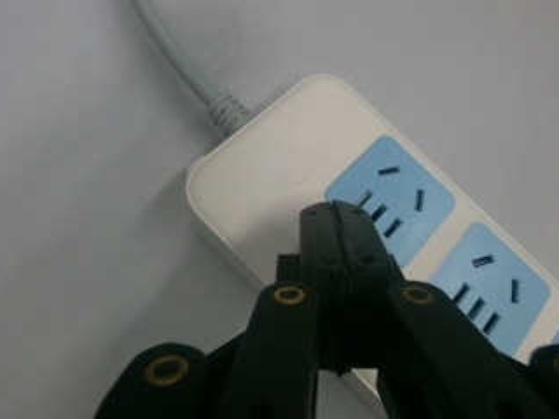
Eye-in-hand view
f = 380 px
The vector from the power strip located at x=275, y=171 to the spot at pixel x=21, y=229 has a length of 88 mm.
The distance from the camera to the power strip located at x=275, y=171 comes out to 120 mm.
Comparing how far the spot at pixel x=21, y=229 and the spot at pixel x=500, y=124 are from the camera, the farther is the spot at pixel x=500, y=124.
